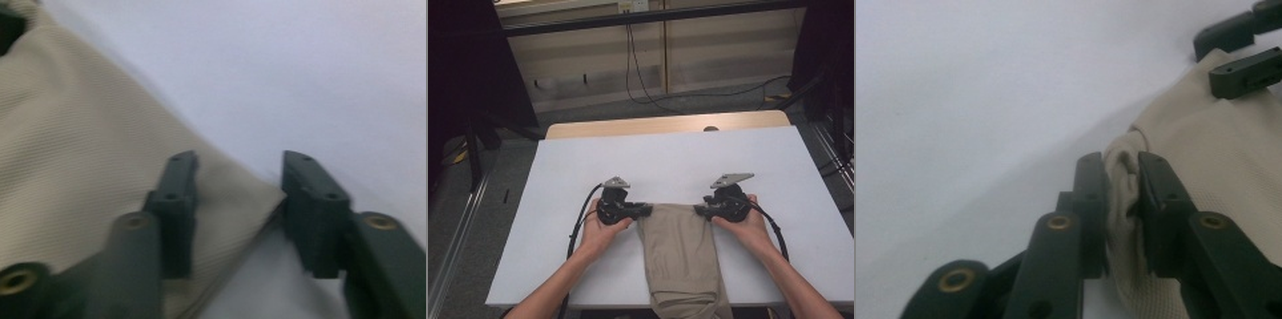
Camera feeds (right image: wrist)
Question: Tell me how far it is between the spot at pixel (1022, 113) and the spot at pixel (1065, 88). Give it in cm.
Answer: 3.0 centimeters.

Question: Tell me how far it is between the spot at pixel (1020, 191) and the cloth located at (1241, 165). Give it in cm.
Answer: 11.8 centimeters.

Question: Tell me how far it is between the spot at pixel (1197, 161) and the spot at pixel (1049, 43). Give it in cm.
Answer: 10.8 centimeters.

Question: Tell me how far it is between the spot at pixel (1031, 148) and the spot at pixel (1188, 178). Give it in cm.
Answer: 7.7 centimeters.

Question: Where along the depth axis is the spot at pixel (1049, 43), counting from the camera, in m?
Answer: 0.173 meters.

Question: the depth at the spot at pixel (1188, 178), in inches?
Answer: 5.4 inches.

